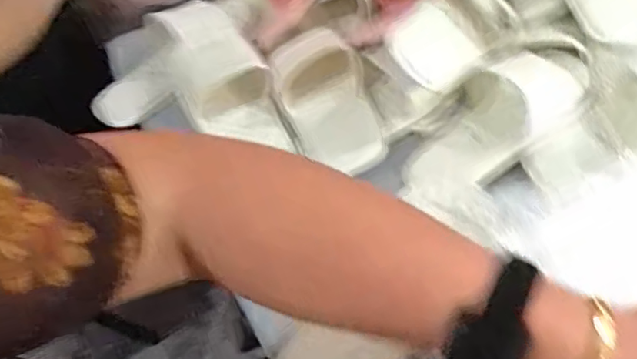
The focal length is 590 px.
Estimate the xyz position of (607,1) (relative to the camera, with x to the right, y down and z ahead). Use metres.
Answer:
(0.322, -0.198, 0.614)

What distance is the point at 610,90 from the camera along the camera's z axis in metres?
0.574

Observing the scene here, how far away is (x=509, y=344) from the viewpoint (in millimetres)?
260

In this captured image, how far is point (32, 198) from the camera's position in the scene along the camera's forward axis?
262mm

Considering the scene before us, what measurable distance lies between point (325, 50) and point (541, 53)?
235 millimetres

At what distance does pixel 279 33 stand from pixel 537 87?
12.61 inches

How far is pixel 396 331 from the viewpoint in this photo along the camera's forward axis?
0.954 ft

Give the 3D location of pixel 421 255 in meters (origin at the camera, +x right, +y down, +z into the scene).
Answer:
(0.051, 0.037, 0.286)

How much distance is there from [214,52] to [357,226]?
460 mm

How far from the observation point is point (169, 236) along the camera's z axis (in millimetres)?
289

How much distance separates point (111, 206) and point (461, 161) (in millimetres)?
387

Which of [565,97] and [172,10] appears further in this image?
[172,10]

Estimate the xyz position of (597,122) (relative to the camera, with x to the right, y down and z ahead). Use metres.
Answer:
(0.283, -0.057, 0.566)

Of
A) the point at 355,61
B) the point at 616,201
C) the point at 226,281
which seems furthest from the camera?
the point at 355,61

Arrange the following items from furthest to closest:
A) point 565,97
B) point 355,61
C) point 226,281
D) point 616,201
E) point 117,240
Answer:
point 355,61 > point 565,97 > point 616,201 > point 226,281 > point 117,240

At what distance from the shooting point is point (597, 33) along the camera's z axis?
59.4cm

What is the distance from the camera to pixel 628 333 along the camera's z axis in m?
0.258

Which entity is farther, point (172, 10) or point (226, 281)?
point (172, 10)

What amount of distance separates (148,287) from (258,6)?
592 mm

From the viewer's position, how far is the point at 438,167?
58.8 centimetres

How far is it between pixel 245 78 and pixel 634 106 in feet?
1.355

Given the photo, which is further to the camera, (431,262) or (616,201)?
(616,201)

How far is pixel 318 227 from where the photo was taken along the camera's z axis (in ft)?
0.962
